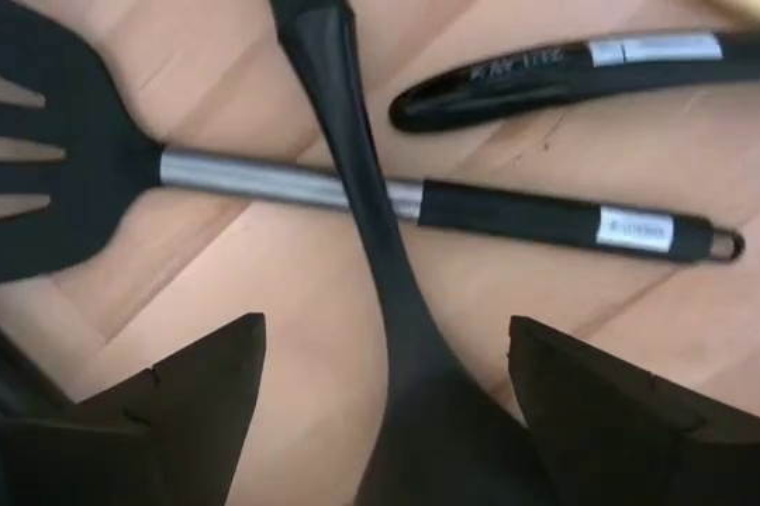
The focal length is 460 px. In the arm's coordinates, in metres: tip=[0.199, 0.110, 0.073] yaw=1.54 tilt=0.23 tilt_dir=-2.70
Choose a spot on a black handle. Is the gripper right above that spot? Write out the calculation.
Black handle: at (382, 281)
Going straight down, the gripper lands at: (394, 277)
Gap right in the picture ≈ -0.004 m
Gap up in the picture ≈ -0.002 m
Picture right, in the arm's axes = (cos(yaw), sin(yaw)) = (cos(1.54), sin(1.54)) = (0.031, 1.000)
Picture up, in the arm's axes = (-sin(yaw), cos(yaw)) = (-1.000, 0.031)
Move = gap right × picture right + gap up × picture up = -0.004 × (0.031, 1.000) + (-0.002) × (-1.000, 0.031) = (0.002, -0.004) m
Goal = tip + move = (0.199, 0.110) + (0.002, -0.004) = (0.201, 0.106) m
Length of the move = √(0.002² + (-0.004)²) = 0.004 m
Lined up (within 0.02 m)? 0.004 < 0.02, so yes
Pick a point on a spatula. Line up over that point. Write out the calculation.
Spatula: at (93, 155)
Going straight down, the gripper lands at: (394, 277)
Gap right in the picture ≈ -0.123 m
Gap up in the picture ≈ 0.046 m
Picture right, in the arm's axes = (cos(yaw), sin(yaw)) = (cos(1.54), sin(1.54)) = (0.031, 1.000)
Picture up, in the arm's axes = (-sin(yaw), cos(yaw)) = (-1.000, 0.031)
Move = gap right × picture right + gap up × picture up = -0.123 × (0.031, 1.000) + 0.046 × (-1.000, 0.031) = (-0.050, -0.122) m
Goal = tip + move = (0.199, 0.110) + (-0.050, -0.122) = (0.149, -0.012) m
Length of the move = √((-0.050)² + (-0.122)²) = 0.132 m
Lined up already (within 0.02 m)? 0.132 ≥ 0.02, so no
